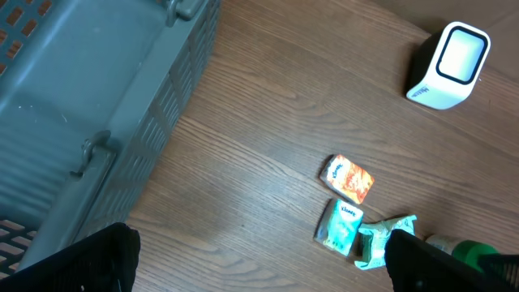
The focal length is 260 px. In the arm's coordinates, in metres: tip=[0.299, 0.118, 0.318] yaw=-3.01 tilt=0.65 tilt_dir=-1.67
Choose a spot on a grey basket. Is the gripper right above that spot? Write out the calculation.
Grey basket: at (103, 57)
Where the gripper would land: (223, 204)
Gap right in the picture ~ -0.188 m
Gap up in the picture ~ 0.216 m
Picture right, in the arm's axes = (cos(yaw), sin(yaw)) = (cos(-3.01), sin(-3.01)) = (-0.991, -0.131)
Picture up, in the arm's axes = (-sin(yaw), cos(yaw)) = (0.131, -0.991)
Move = gap right * picture right + gap up * picture up = -0.188 * (-0.991, -0.131) + 0.216 * (0.131, -0.991) = (0.215, -0.189) m
New position = tip + move = (0.299, 0.118) + (0.215, -0.189) = (0.514, -0.071) m
Length of the move = sqrt(0.215**2 + (-0.189)**2) = 0.286 m
Lined up (within 0.02 m)? 0.286 >= 0.02, so no
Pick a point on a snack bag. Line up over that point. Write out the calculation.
Snack bag: at (349, 179)
Where the gripper would land: (223, 204)
Gap right in the picture ~ 0.197 m
Gap up in the picture ~ 0.040 m
Picture right, in the arm's axes = (cos(yaw), sin(yaw)) = (cos(-3.01), sin(-3.01)) = (-0.991, -0.131)
Picture up, in the arm's axes = (-sin(yaw), cos(yaw)) = (0.131, -0.991)
Move = gap right * picture right + gap up * picture up = 0.197 * (-0.991, -0.131) + 0.040 * (0.131, -0.991) = (-0.190, -0.065) m
New position = tip + move = (0.299, 0.118) + (-0.190, -0.065) = (0.109, 0.053) m
Length of the move = sqrt((-0.190)**2 + (-0.065)**2) = 0.201 m
Already lined up (within 0.02 m)? 0.201 >= 0.02, so no
